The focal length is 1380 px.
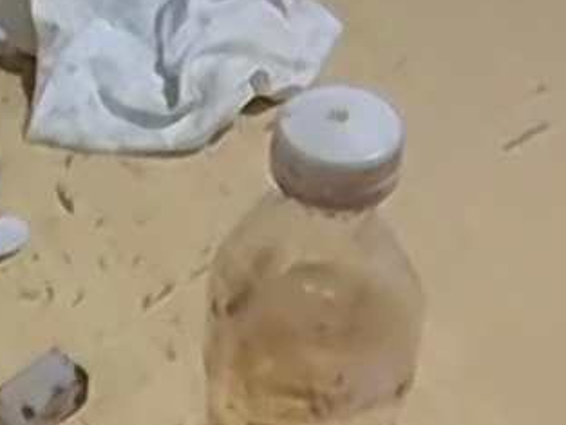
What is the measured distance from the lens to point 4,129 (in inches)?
29.22

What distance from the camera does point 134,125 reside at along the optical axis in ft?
2.429

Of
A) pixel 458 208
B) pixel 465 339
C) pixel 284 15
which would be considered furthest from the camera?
pixel 284 15

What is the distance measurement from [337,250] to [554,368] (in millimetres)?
215

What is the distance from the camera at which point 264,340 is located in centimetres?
46.2

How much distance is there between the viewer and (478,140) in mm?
767

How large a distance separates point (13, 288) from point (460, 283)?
21.5 centimetres

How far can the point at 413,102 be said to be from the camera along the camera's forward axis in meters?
0.795

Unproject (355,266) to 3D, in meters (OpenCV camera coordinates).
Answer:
(0.024, 0.018, 0.470)

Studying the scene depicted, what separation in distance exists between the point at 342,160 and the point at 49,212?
30.8cm

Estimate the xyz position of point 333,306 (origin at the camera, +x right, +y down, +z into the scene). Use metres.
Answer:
(0.016, 0.031, 0.460)

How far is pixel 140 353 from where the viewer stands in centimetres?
63.6

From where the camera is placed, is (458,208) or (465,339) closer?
(465,339)

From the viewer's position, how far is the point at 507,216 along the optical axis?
28.41 inches

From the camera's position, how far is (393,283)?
480 millimetres

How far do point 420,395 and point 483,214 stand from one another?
0.133 meters

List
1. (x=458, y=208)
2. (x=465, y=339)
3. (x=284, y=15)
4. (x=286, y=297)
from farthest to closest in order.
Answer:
(x=284, y=15) > (x=458, y=208) > (x=465, y=339) > (x=286, y=297)

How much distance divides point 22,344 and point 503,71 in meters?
0.342

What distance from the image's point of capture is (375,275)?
1.559 feet

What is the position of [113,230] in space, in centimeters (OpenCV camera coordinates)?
(-8.5, 0.9, 69.1)

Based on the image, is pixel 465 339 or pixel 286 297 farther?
pixel 465 339

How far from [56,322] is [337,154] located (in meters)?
0.266
